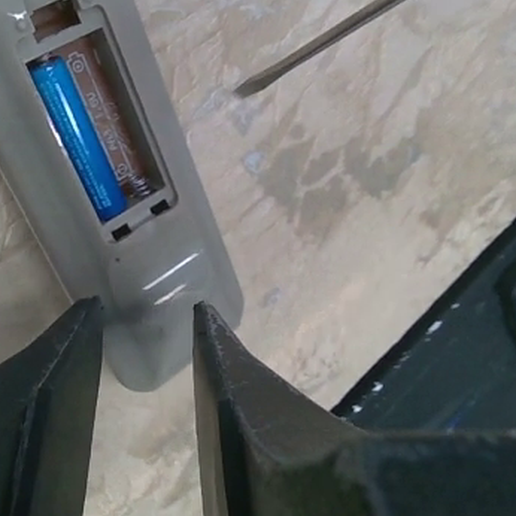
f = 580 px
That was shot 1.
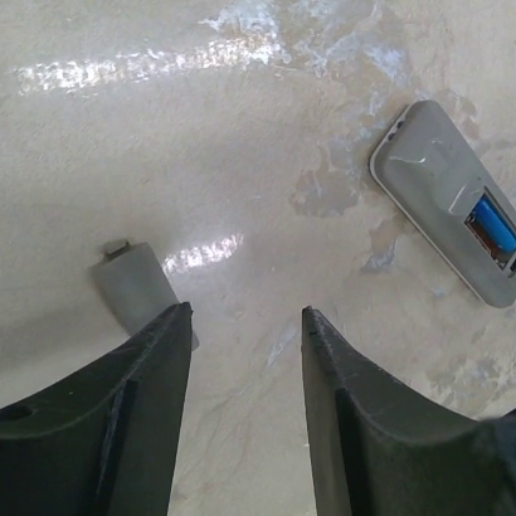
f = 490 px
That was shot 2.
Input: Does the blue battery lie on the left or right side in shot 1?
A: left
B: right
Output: A
